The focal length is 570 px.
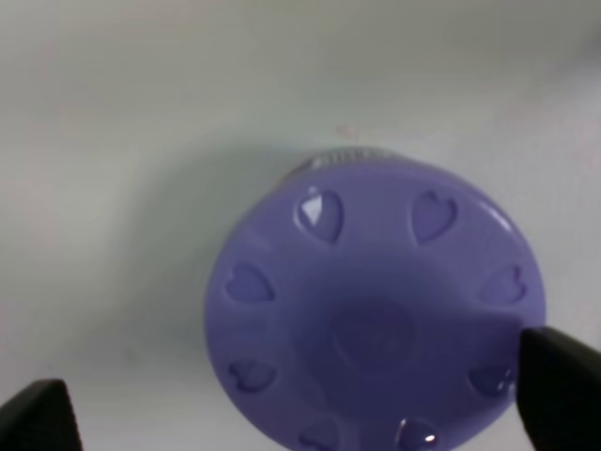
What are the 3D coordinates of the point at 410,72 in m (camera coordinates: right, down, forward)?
(0.030, -0.044, 0.161)

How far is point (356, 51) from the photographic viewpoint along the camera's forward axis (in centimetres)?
16.0

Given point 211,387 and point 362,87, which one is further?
point 211,387

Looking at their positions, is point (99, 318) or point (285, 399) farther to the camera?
point (99, 318)

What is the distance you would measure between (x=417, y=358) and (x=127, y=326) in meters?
0.11

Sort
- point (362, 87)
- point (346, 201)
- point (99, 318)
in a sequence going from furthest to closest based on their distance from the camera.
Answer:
point (99, 318) → point (362, 87) → point (346, 201)

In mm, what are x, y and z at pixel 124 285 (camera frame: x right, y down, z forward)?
(-60, 19, 189)

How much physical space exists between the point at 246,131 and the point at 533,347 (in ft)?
0.33

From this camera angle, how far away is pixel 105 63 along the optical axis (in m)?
0.17

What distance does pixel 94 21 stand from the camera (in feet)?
0.54

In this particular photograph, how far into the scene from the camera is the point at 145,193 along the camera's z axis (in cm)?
17.8

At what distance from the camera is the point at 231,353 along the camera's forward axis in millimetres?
129

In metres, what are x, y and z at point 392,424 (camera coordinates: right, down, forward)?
(0.020, 0.045, 0.132)

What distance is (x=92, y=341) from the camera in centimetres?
19.7

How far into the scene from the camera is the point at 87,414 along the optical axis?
0.21 m

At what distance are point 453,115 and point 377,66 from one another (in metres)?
0.03

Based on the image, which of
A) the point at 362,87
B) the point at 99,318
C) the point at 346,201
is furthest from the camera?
the point at 99,318

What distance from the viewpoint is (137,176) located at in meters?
0.18

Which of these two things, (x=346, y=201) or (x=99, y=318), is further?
(x=99, y=318)

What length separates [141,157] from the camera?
0.17 meters

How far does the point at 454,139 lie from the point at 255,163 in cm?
5.9

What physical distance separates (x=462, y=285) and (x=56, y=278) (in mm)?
135

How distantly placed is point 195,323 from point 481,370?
10.0cm
